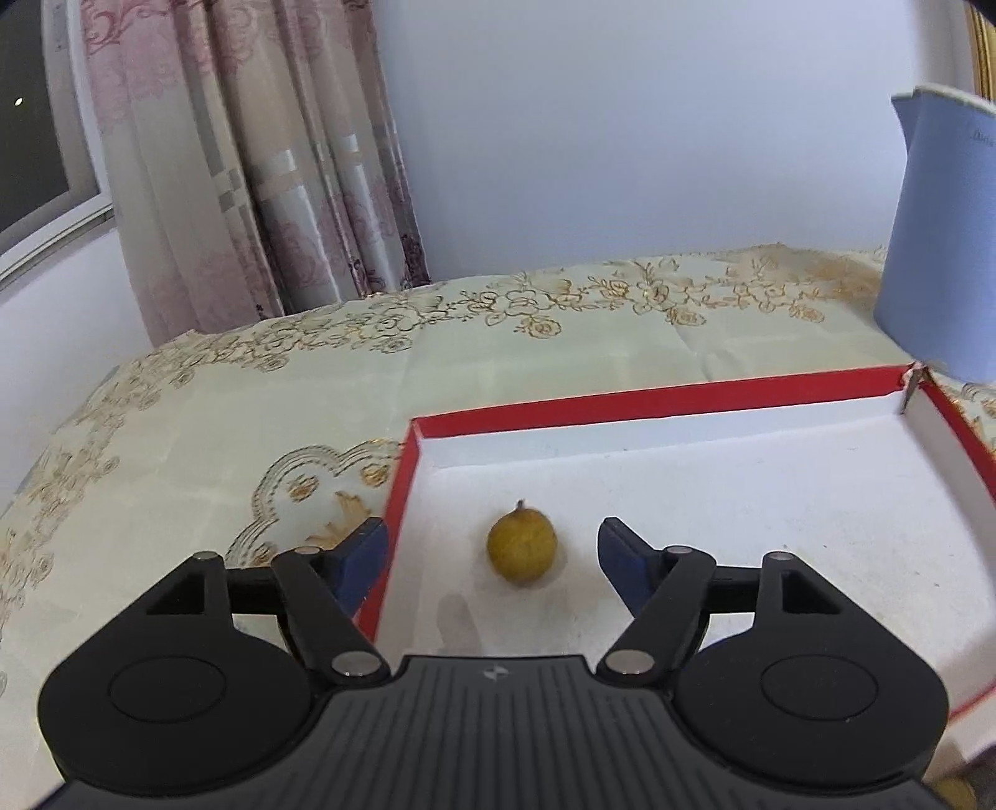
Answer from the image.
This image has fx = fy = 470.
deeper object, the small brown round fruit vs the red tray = red tray
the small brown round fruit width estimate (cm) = 3.2
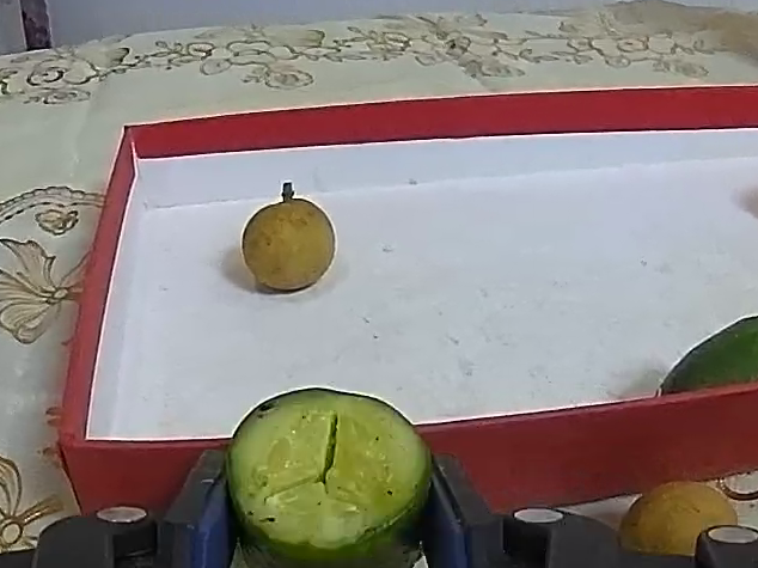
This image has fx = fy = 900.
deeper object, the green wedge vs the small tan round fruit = small tan round fruit
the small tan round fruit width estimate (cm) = 3.1
